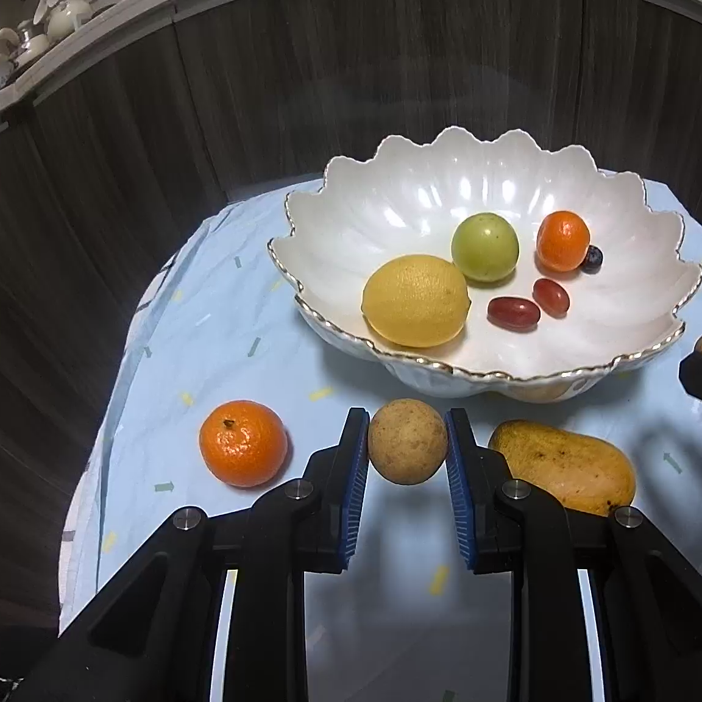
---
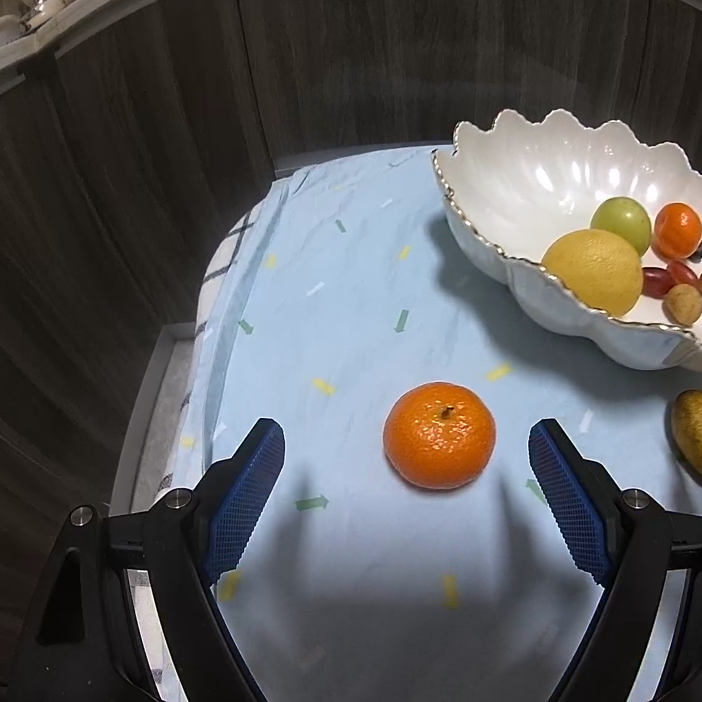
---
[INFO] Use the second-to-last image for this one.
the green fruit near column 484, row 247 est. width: 47 millimeters
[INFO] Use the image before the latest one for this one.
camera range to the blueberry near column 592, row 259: 257 millimeters
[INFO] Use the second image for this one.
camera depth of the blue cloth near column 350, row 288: 236 millimeters
